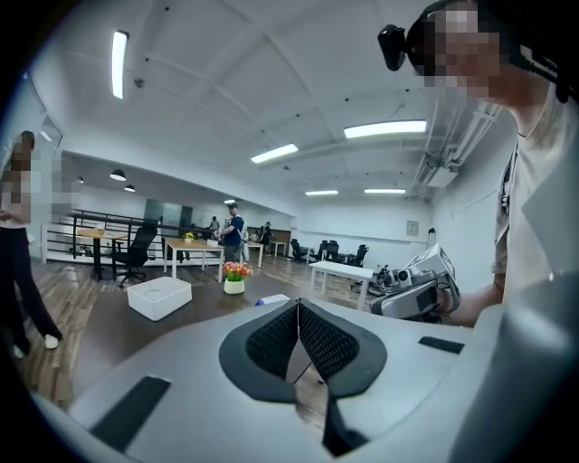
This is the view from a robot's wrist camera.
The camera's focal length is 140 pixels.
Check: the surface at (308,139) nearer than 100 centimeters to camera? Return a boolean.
False

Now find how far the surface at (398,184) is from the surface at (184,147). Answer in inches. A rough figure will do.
roughly 263 inches

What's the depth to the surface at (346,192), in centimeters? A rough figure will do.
Roughly 549 centimeters from the viewpoint.

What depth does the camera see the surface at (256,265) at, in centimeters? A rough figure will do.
The surface at (256,265) sits about 458 centimeters away.

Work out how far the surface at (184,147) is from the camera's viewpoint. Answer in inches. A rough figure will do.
104 inches, roughly.

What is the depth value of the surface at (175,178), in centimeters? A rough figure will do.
About 267 centimeters.

